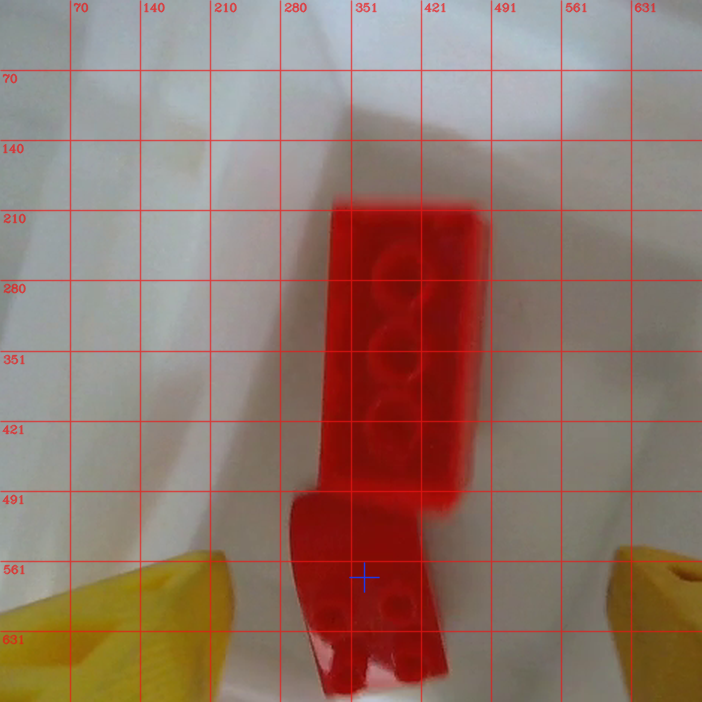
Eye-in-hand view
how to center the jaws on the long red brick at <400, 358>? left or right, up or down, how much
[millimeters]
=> 3 millimetres to the left / 20 millimetres up
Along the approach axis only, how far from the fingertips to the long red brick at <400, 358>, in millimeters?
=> 40 millimetres
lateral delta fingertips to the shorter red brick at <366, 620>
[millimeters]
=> 12 millimetres to the left
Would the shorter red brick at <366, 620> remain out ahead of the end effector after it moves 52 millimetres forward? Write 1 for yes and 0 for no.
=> 0
